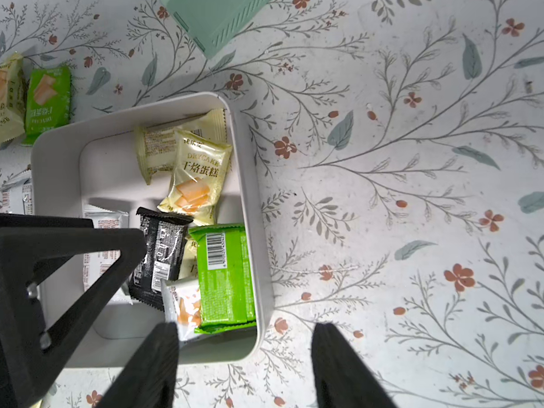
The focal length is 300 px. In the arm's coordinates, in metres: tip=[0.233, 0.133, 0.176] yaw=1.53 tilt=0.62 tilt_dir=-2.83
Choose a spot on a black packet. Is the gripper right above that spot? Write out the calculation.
Black packet: at (164, 227)
Spot straight below the gripper: (296, 254)
Error right in the picture ≈ -0.116 m
Error up in the picture ≈ 0.020 m
Picture right, in the arm's axes = (cos(yaw), sin(yaw)) = (cos(1.53), sin(1.53)) = (0.041, 0.999)
Picture up, in the arm's axes = (-sin(yaw), cos(yaw)) = (-0.999, 0.041)
Move = error right × picture right + error up × picture up = -0.116 × (0.041, 0.999) + 0.020 × (-0.999, 0.041) = (-0.025, -0.115) m
Target = tip + move = (0.233, 0.133) + (-0.025, -0.115) = (0.208, 0.018) m
Length of the move = √((-0.025)² + (-0.115)²) = 0.118 m
Lined up (within 0.02 m)? 0.118 ≥ 0.02, so no
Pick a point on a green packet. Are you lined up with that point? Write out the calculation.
Green packet: at (48, 103)
Spot straight below the gripper: (296, 254)
Error right in the picture ≈ -0.257 m
Error up in the picture ≈ 0.138 m
Picture right, in the arm's axes = (cos(yaw), sin(yaw)) = (cos(1.53), sin(1.53)) = (0.041, 0.999)
Picture up, in the arm's axes = (-sin(yaw), cos(yaw)) = (-0.999, 0.041)
Move = error right × picture right + error up × picture up = -0.257 × (0.041, 0.999) + 0.138 × (-0.999, 0.041) = (-0.148, -0.251) m
Target = tip + move = (0.233, 0.133) + (-0.148, -0.251) = (0.085, -0.118) m
Length of the move = √((-0.148)² + (-0.251)²) = 0.291 m
Lined up (within 0.02 m)? 0.291 ≥ 0.02, so no
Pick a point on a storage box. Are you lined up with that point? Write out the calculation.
Storage box: at (84, 155)
Spot straight below the gripper: (296, 254)
Error right in the picture ≈ -0.222 m
Error up in the picture ≈ 0.087 m
Picture right, in the arm's axes = (cos(yaw), sin(yaw)) = (cos(1.53), sin(1.53)) = (0.041, 0.999)
Picture up, in the arm's axes = (-sin(yaw), cos(yaw)) = (-0.999, 0.041)
Move = error right × picture right + error up × picture up = -0.222 × (0.041, 0.999) + 0.087 × (-0.999, 0.041) = (-0.096, -0.218) m
Target = tip + move = (0.233, 0.133) + (-0.096, -0.218) = (0.137, -0.085) m
Length of the move = √((-0.096)² + (-0.218)²) = 0.238 m
Lined up (within 0.02 m)? 0.238 ≥ 0.02, so no
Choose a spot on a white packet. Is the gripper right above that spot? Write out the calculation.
White packet: at (105, 218)
Spot straight below the gripper: (296, 254)
Error right in the picture ≈ -0.188 m
Error up in the picture ≈ 0.025 m
Picture right, in the arm's axes = (cos(yaw), sin(yaw)) = (cos(1.53), sin(1.53)) = (0.041, 0.999)
Picture up, in the arm's axes = (-sin(yaw), cos(yaw)) = (-0.999, 0.041)
Move = error right × picture right + error up × picture up = -0.188 × (0.041, 0.999) + 0.025 × (-0.999, 0.041) = (-0.033, -0.187) m
Target = tip + move = (0.233, 0.133) + (-0.033, -0.187) = (0.200, -0.054) m
Length of the move = √((-0.033)² + (-0.187)²) = 0.190 m
Lined up (within 0.02 m)? 0.190 ≥ 0.02, so no
